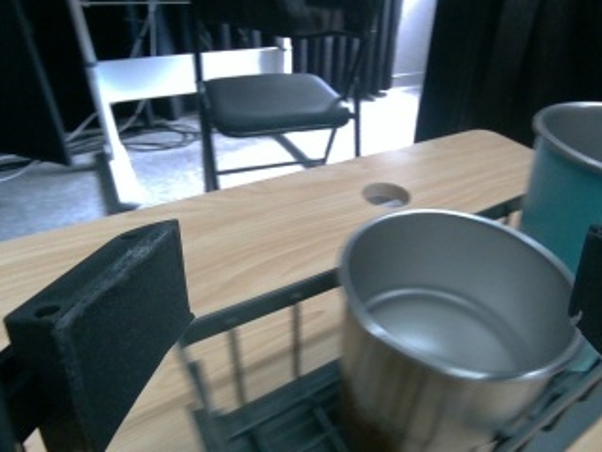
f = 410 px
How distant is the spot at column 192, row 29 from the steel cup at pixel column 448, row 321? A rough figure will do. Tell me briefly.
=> Roughly 911 millimeters.
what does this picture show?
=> a close view from a gripper of two metal-looking cups in a dark rack by a wooden table, with a black chair in the background.
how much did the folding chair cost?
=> can't tell from the photo
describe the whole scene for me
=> a shiny metal cup and a teal cup sit in a dark wire rack at a light wood table, with black gripper fingers at the left and right edges. the tabletop has a round hole in it. behind it there's a black chair on a grey floor, a white metal frame, some loose cables and dark curtains.
